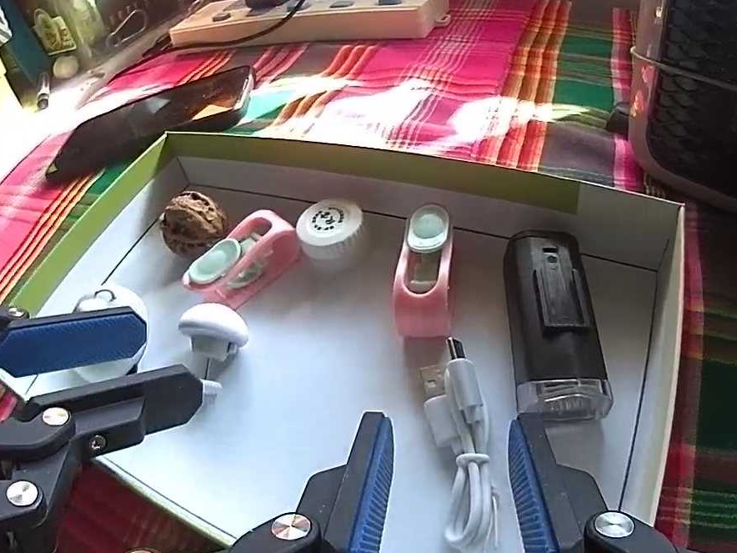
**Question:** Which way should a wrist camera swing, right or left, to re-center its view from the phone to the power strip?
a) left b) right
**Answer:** b

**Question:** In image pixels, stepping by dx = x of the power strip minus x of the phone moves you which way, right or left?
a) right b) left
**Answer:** a

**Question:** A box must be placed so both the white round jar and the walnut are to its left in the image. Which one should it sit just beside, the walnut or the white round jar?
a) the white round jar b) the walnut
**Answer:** a

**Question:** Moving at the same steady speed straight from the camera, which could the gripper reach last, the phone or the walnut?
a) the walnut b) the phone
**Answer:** b

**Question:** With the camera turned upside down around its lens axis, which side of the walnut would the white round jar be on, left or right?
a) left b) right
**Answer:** a

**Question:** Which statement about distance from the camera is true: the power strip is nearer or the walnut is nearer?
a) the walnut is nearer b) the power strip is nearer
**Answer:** a

